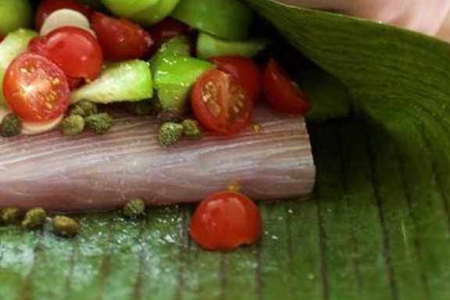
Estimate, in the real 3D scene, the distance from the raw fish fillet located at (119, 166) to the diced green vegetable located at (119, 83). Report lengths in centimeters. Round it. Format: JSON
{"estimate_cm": 3}

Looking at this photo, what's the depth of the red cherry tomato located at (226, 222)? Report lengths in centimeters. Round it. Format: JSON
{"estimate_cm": 63}

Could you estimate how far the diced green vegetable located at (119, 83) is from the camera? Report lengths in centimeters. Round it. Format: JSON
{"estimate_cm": 68}

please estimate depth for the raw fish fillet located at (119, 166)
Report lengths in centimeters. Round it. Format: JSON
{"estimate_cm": 66}

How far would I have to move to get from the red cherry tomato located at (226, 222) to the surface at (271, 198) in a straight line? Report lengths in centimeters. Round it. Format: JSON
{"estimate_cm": 4}

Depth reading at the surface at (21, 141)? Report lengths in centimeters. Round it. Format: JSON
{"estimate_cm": 66}

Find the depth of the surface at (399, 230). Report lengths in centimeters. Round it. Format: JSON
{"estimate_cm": 63}

